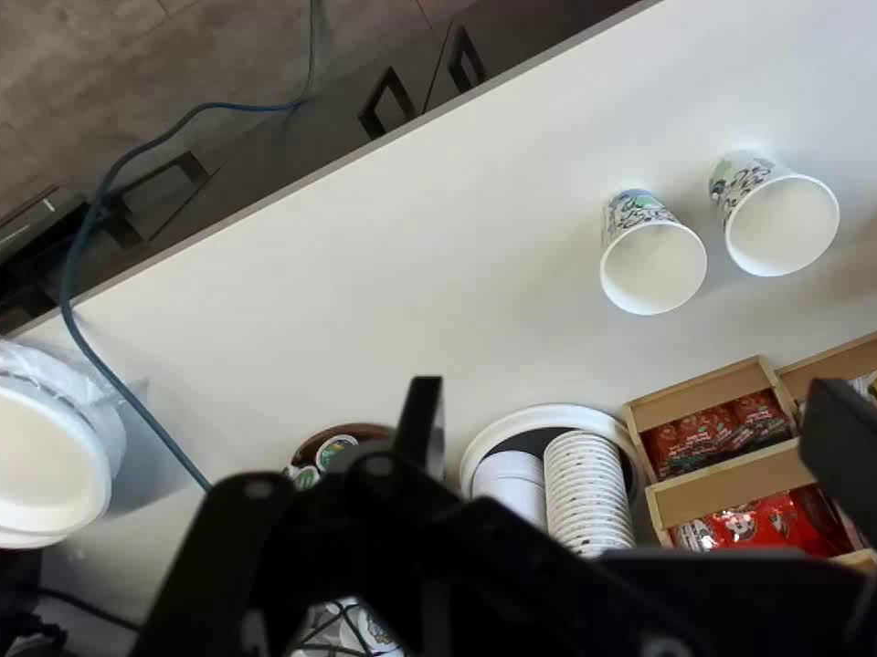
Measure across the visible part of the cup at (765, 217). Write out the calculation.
True size ~ 11.0 cm
Edges: (708, 189), (826, 247)
Apparent size = sqrt((826 - 708)**2 + (247 - 189)**2) = 131 px
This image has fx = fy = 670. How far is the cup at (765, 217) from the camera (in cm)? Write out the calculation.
Depth = focal length * true size / apparent size = 670 * 11.0 / 131 = 56.3 cm
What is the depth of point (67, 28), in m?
1.386
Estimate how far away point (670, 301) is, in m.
0.574
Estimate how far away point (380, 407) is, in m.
0.783
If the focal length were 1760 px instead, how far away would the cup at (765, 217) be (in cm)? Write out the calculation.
Depth = focal length * true size / apparent size = 1760 * 11.0 / 131 = 147.8 cm
